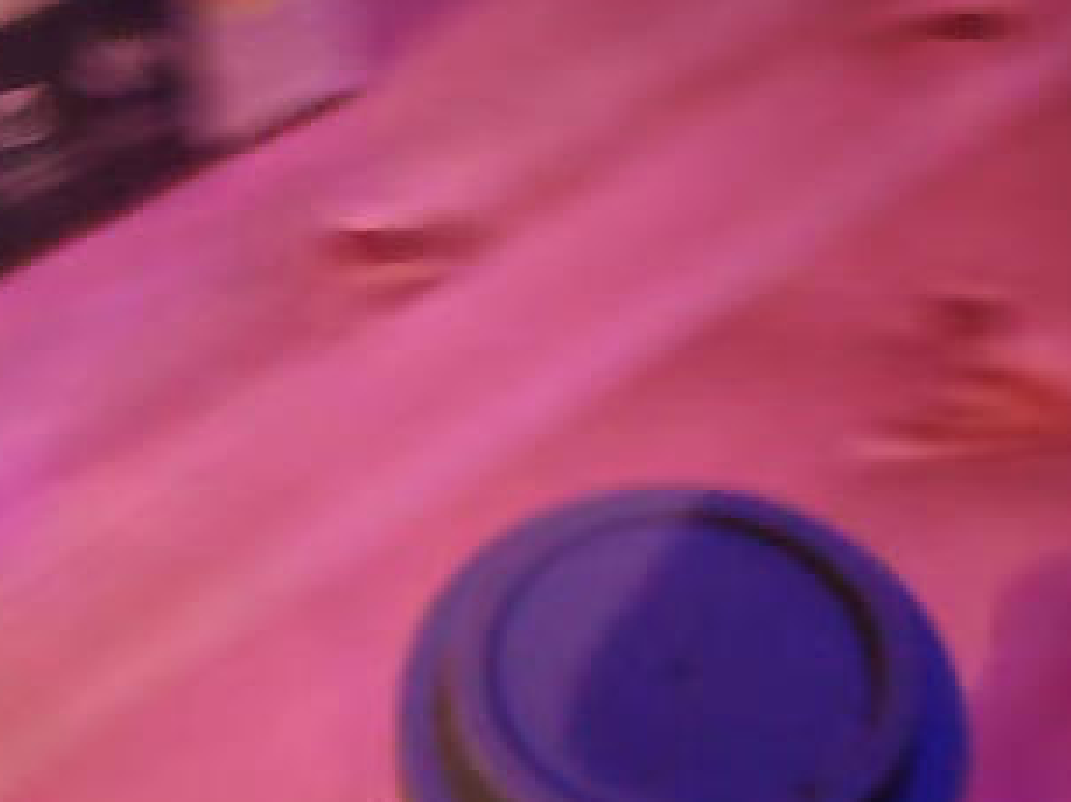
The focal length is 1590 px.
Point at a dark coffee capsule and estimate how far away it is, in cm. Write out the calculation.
Position in the image: (684, 712)
Edge pixels: (397, 735), (967, 735)
Size in the image = 967 - 397 = 570 px
True size ≈ 3.4 cm
Depth = focal length · true size / size in the image = 1590 · 3.4 / 570 = 9.5 cm
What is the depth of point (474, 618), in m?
0.096
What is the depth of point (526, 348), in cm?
32.3
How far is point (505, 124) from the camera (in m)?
0.368
